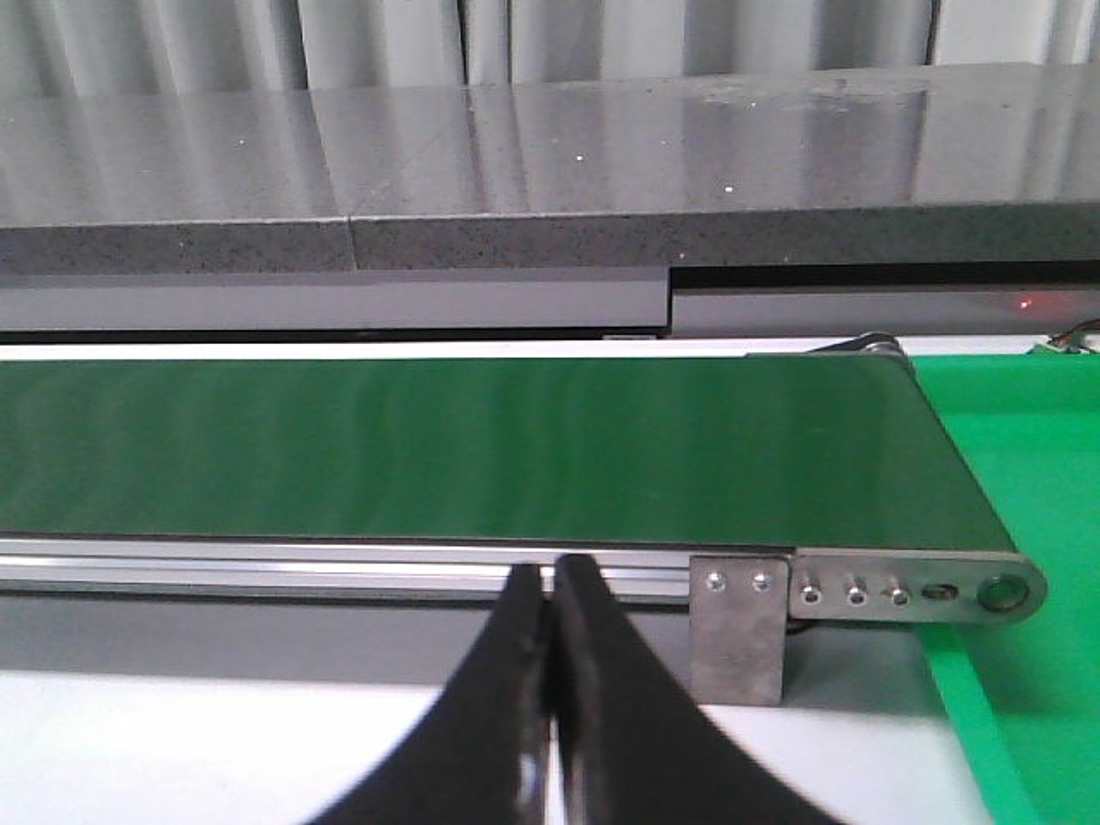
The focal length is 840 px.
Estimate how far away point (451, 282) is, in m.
0.61
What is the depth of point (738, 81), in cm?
103.4
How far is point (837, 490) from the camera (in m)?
0.32
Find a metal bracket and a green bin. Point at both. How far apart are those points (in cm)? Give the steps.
Metal bracket: pixel (741, 626), depth ~ 30.1 cm
Green bin: pixel (1016, 688), depth ~ 31.4 cm
Gap across the image ~ 10.7 cm
Depth gap = 31.4 - 30.1 = 1.3 cm
Distance = sqrt(gap across the image**2 + depth gap**2) = sqrt(10.7**2 + 1.3**2) = 10.8 cm
